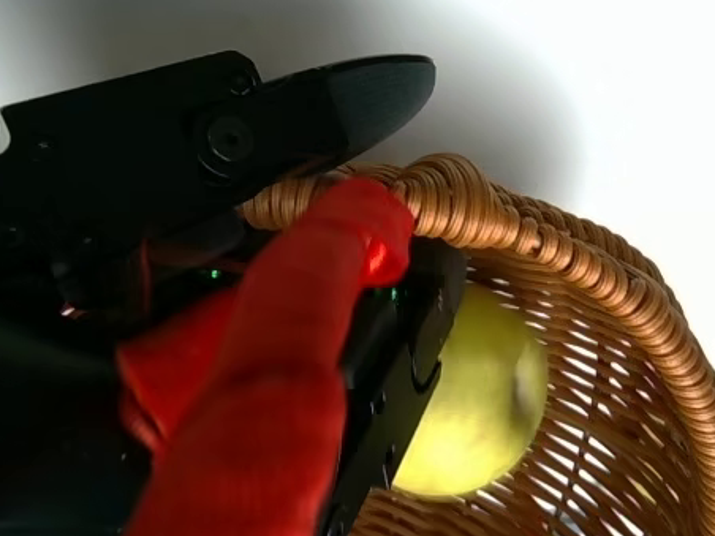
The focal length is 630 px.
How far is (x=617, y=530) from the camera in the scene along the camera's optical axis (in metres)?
0.20

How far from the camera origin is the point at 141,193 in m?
0.08

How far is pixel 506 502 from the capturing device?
0.23 meters

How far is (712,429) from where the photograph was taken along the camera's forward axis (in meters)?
0.17

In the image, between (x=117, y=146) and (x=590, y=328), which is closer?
(x=117, y=146)

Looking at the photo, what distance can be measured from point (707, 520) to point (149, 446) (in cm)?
16.5

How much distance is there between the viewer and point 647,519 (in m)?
0.20

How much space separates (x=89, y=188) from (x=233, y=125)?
2.0 centimetres

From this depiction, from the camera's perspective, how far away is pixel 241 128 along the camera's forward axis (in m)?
0.08

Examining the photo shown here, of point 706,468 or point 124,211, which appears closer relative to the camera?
point 124,211

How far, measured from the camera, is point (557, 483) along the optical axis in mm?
215

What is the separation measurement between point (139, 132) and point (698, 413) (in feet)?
0.51

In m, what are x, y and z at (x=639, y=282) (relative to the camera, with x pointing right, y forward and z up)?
(0.068, 0.154, -0.003)

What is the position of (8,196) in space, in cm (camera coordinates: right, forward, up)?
(-4.0, 7.0, 0.8)

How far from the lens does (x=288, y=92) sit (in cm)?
8.6

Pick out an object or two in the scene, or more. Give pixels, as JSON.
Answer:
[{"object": "yellow-green fruit", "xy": [478, 397]}, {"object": "red handle", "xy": [287, 381]}]

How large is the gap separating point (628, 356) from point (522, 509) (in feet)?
0.24
